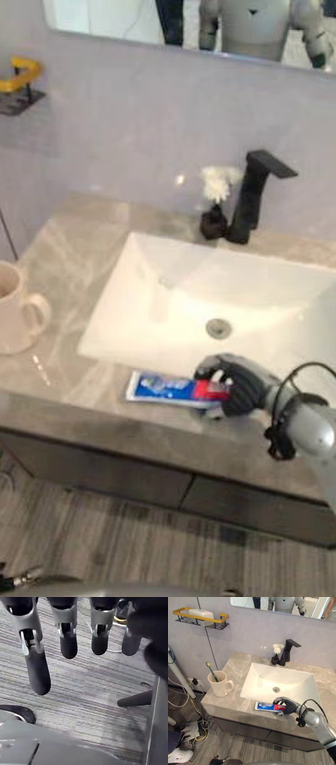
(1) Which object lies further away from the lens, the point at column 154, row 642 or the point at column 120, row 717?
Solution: The point at column 120, row 717
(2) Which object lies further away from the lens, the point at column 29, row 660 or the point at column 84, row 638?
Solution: The point at column 84, row 638
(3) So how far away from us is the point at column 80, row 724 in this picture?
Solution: 60.8 centimetres
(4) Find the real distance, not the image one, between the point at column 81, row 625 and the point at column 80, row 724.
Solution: 30.4 centimetres
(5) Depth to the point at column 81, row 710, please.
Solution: 61.4 centimetres
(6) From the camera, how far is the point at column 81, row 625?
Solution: 64.2 centimetres
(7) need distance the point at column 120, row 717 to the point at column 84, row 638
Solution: 27.5 centimetres
